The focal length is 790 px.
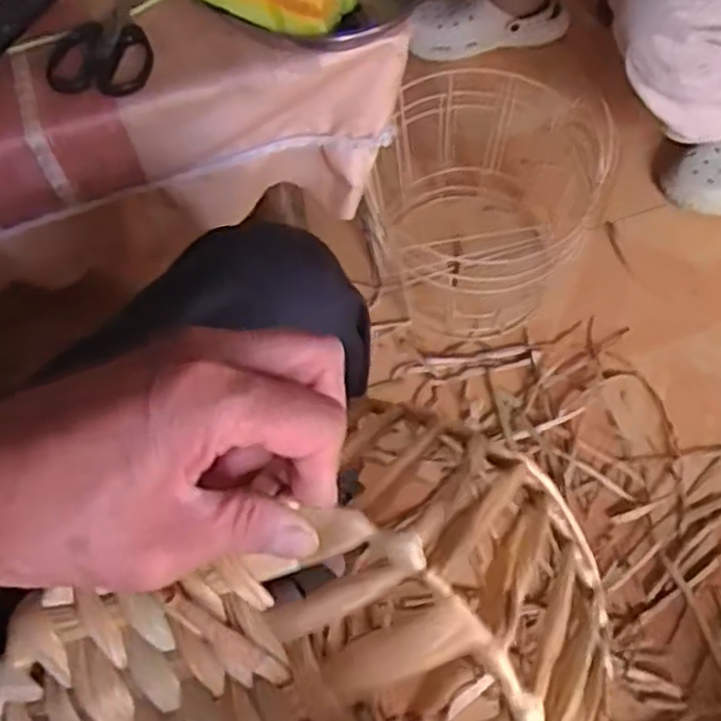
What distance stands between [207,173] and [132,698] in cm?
46.2

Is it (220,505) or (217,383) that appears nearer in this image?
(217,383)

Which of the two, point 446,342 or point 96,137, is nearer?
point 96,137

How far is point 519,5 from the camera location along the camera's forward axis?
44.43 inches

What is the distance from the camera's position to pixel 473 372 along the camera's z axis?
3.106 ft

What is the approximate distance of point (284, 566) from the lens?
0.312m

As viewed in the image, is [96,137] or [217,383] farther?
[96,137]

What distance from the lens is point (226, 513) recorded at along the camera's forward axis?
0.287 metres

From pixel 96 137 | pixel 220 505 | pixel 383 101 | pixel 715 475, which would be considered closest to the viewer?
pixel 220 505

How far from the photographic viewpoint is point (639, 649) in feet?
2.670

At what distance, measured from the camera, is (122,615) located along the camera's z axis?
0.325 meters

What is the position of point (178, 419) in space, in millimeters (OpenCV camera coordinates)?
(-56, 17, 256)

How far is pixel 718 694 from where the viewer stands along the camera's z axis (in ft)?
2.598

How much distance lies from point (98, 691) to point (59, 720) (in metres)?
0.022

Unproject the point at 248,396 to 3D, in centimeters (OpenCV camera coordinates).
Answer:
(-3.5, 1.0, 26.0)

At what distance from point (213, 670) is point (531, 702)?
0.119 metres

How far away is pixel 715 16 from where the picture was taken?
0.703 m

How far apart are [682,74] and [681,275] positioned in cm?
30.4

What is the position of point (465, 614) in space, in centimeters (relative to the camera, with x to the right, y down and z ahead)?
(3.8, 8.6, 28.5)

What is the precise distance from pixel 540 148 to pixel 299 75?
1.848 ft

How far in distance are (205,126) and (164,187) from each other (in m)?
0.087

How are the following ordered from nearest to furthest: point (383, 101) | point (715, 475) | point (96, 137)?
point (96, 137), point (383, 101), point (715, 475)

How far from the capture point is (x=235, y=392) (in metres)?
0.259
